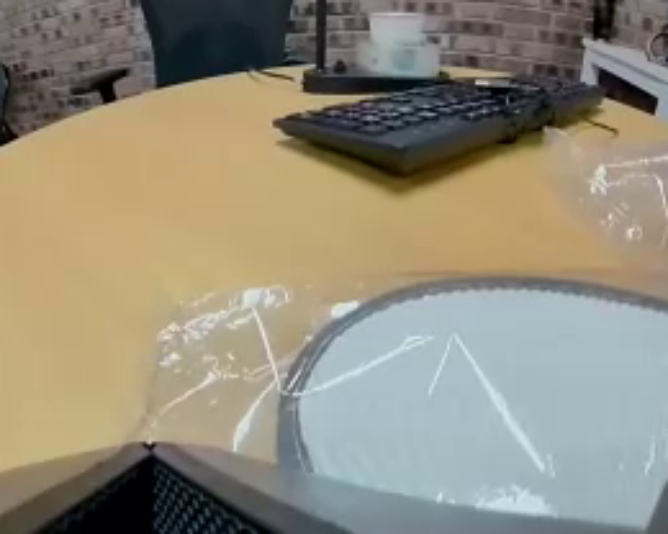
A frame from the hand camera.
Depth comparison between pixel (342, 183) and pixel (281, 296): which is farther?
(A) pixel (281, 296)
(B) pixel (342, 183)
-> B
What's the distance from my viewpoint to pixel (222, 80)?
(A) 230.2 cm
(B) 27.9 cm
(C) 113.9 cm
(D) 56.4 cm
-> D
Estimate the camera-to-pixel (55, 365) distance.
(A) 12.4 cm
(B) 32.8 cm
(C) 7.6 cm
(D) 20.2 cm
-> A
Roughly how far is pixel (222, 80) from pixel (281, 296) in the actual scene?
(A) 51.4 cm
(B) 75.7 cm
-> A
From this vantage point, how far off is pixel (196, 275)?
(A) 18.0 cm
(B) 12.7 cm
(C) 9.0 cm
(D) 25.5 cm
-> A
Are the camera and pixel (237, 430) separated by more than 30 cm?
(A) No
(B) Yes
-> A
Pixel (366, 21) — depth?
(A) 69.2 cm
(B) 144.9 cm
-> B
